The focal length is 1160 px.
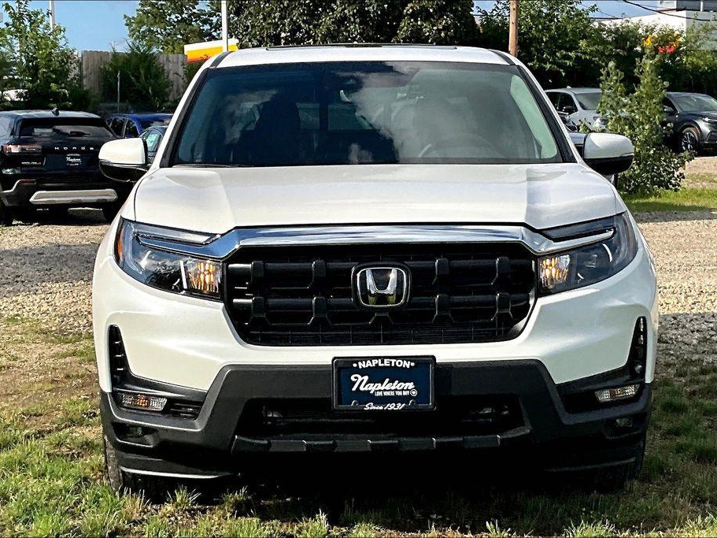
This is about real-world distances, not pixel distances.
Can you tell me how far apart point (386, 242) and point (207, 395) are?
29.4 inches

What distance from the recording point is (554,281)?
3.76m

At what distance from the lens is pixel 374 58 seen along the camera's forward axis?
17.5ft

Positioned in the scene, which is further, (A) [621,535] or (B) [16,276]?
(B) [16,276]

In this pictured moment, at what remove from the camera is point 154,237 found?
12.7 feet

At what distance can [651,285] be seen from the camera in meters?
4.00

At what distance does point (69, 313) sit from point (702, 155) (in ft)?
75.6

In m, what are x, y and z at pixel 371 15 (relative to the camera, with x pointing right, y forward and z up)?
(0.37, 31.78, 6.92)

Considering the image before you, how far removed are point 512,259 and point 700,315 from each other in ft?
16.9

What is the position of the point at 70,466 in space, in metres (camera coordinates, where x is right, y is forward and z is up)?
(-1.19, 4.84, -0.82)

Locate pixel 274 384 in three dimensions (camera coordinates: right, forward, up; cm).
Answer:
(-26, 363, -36)

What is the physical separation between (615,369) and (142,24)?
7258 cm

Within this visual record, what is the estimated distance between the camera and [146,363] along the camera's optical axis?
3.80 meters

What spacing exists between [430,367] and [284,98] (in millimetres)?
1897

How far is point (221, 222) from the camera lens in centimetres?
377

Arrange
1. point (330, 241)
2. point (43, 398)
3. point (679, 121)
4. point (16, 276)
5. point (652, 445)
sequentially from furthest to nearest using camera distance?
point (679, 121)
point (16, 276)
point (43, 398)
point (652, 445)
point (330, 241)

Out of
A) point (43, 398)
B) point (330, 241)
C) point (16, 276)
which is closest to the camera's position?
point (330, 241)

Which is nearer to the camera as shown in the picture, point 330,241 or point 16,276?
point 330,241

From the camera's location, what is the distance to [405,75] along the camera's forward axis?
5.24 meters

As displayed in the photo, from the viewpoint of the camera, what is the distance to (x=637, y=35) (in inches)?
1694

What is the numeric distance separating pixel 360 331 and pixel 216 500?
3.54 ft

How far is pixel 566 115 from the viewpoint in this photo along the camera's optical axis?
26.6 m

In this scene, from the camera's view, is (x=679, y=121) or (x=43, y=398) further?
(x=679, y=121)
